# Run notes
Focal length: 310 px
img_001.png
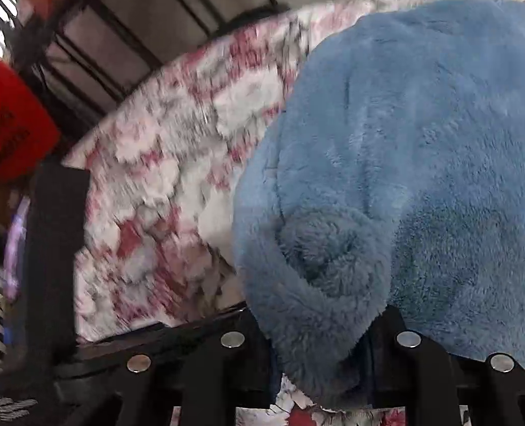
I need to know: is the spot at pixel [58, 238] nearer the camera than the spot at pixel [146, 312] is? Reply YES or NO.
YES
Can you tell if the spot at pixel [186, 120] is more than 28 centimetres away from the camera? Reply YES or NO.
YES
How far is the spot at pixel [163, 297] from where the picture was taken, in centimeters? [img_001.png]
Approx. 31.5 centimetres
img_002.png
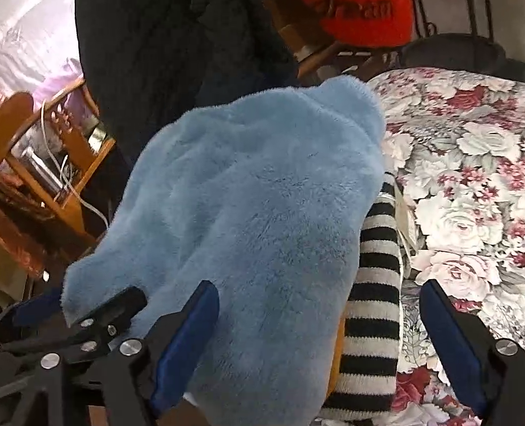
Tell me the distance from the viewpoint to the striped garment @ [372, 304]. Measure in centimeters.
Approx. 20.6 centimetres
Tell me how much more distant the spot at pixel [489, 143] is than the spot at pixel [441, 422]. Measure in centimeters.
Approx. 16.5 centimetres
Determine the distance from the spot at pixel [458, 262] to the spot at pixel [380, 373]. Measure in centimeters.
Approx. 22.5 centimetres
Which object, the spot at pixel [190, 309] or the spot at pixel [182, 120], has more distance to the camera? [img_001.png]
The spot at pixel [182, 120]
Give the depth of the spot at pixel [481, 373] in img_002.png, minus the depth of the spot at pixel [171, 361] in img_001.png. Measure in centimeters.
-2.2 centimetres
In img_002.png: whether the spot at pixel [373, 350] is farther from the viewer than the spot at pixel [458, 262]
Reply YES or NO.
NO
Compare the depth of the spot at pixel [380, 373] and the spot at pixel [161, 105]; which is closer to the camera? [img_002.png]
The spot at pixel [380, 373]
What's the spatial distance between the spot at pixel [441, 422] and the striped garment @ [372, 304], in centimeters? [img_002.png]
Approx. 15.0 centimetres
